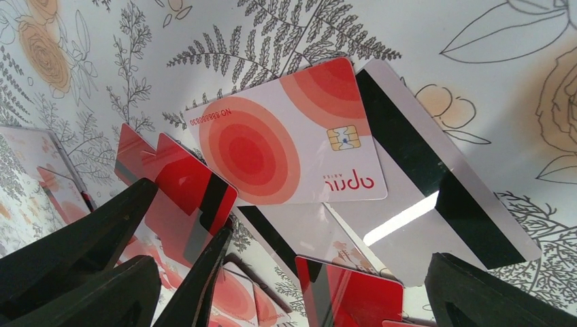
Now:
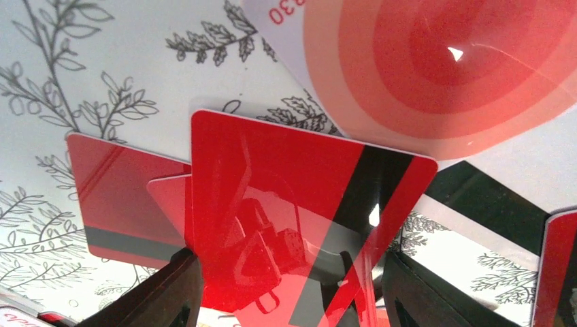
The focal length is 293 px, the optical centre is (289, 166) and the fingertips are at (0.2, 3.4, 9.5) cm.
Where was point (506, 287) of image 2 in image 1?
[293, 298]
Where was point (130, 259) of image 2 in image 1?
[128, 183]
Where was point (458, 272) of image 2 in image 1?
[267, 272]
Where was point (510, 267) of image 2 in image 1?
[291, 283]
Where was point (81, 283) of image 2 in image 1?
[106, 185]
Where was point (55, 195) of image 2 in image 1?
[112, 141]
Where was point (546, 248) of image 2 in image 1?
[299, 275]
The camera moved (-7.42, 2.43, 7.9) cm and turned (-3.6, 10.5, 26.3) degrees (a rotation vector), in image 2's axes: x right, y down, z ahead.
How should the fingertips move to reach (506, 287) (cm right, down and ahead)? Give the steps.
Same point in image 1: (293, 298)
Lens distortion: small
With the camera's turn undone = (293, 298) rotated by (3.6, -10.5, -26.3) degrees = (294, 274)
Shift in x = 294 - 506 = -212 px
Pixels from centre = 294 - 289 = 5 px
Depth = (focal length × move right - pixels from centre × move ahead) / shift = (293 × (-7.42) - 5 × 7.9) / (-212) = (-2174.06 - 39.5) / (-212) = -2213.56 / (-212) = 10.4 cm
Right of the camera = (x - centre x) × depth / focal length = (506 - 289) × 10.4 / 293 = 7.7 cm
Down from the camera = (y - centre y) × depth / focal length = (287 - 166) × 10.4 / 293 = 4.3 cm
Offset = (right, down, depth) - fingertips = (7.7, 4.3, 10.4) - (0.2, 3.4, 9.5) = (7.5, 0.9, 0.9) cm
Between the fingers? no
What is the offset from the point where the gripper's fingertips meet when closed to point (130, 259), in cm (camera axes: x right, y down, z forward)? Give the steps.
Same point in image 1: (128, 183)
Lens distortion: small
With the camera's turn undone = (128, 183) rotated by (3.6, -10.5, -26.3) degrees = (78, 257)
Shift in x = 78 - 130 = -52 px
Pixels from centre = 78 - 289 = -211 px
Depth = (focal length × move right - pixels from centre × move ahead) / shift = (293 × (-7.42) - (-211) × 7.9) / (-52) = (-2174.06 - (-1666.9)) / (-52) = -507.16 / (-52) = 9.8 cm
Right of the camera = (x - centre x) × depth / focal length = (130 - 289) × 9.8 / 293 = -5.3 cm
Down from the camera = (y - centre y) × depth / focal length = (259 - 166) × 9.8 / 293 = 3.1 cm
Offset = (right, down, depth) - fingertips = (-5.3, 3.1, 9.8) - (0.2, 3.4, 9.5) = (-5.5, -0.3, 0.3) cm
Between the fingers? no
